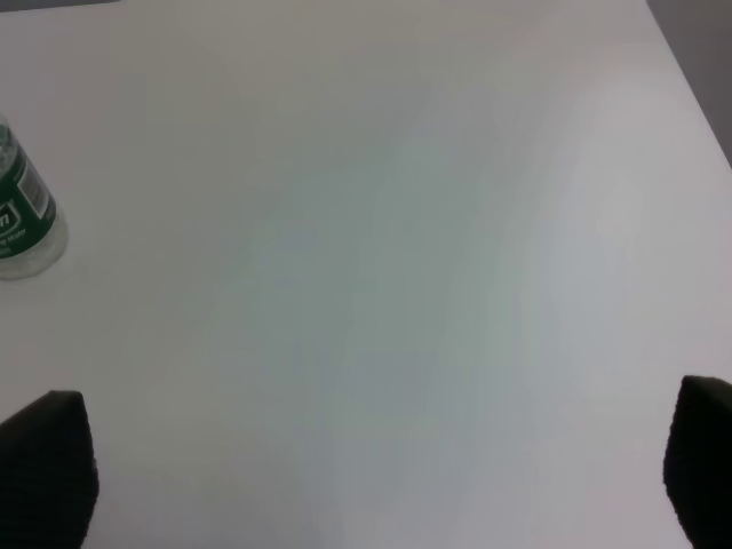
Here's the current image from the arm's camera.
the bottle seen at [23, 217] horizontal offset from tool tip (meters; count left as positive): +0.194
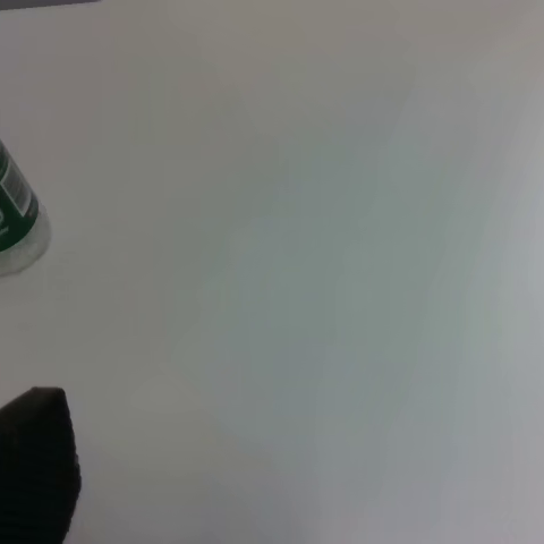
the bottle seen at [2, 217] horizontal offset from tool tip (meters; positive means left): +0.195
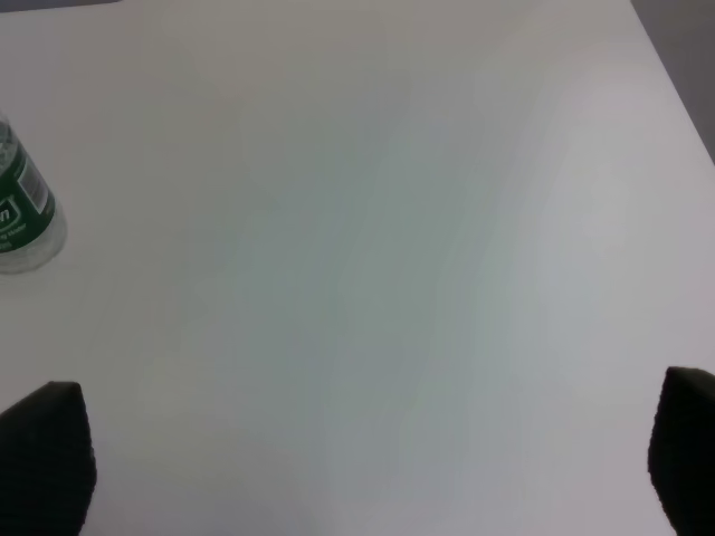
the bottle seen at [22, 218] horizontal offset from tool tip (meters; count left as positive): +0.195
